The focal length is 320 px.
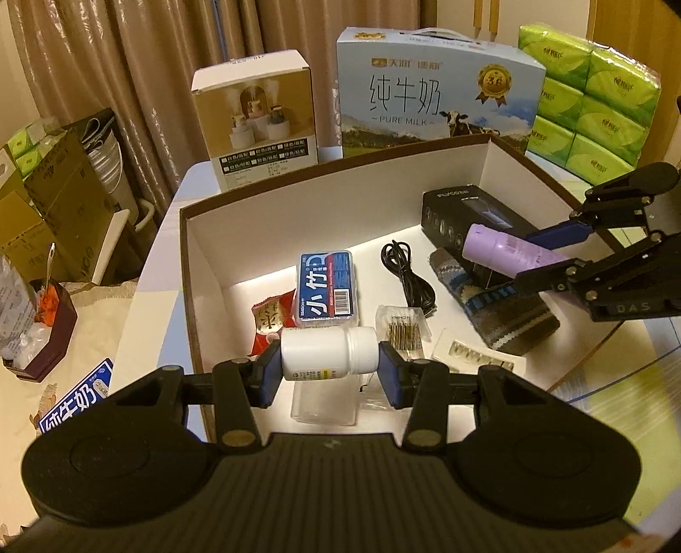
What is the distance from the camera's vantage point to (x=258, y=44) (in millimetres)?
937

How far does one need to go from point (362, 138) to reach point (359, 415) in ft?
1.12

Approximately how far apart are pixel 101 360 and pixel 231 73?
652mm

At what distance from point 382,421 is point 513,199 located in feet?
0.89

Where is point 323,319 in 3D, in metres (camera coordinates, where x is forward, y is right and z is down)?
(0.267, -0.007, 0.042)

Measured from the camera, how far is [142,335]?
29.6cm

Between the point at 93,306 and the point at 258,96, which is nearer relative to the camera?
the point at 258,96

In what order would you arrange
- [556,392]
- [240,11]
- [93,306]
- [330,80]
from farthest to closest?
[330,80] > [240,11] > [93,306] > [556,392]

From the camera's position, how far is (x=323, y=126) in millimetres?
1222

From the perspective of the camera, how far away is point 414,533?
35 millimetres

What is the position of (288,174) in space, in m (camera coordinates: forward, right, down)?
(0.260, -0.037, -0.082)

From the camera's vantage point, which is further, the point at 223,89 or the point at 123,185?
the point at 123,185

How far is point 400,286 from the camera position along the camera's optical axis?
0.32m

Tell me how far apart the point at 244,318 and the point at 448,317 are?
199 millimetres

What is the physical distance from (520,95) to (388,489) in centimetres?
43.3

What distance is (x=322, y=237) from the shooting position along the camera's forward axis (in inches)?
12.84

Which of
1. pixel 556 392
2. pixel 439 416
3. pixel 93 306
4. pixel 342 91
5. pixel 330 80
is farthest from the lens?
pixel 330 80

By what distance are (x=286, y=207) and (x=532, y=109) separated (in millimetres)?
341

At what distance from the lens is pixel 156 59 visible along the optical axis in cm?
90.4

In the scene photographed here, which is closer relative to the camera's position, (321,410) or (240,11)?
(321,410)

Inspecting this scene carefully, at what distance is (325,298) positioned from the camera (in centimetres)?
27.8

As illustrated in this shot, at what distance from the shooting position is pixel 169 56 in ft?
3.04

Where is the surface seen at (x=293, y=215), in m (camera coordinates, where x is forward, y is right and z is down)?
(0.292, -0.036, -0.051)
